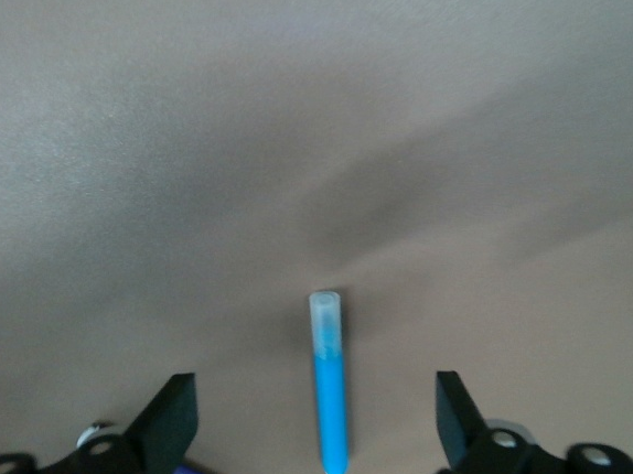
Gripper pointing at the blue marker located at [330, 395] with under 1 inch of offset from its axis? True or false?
false
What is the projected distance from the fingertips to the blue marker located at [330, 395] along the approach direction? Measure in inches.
2.8 inches
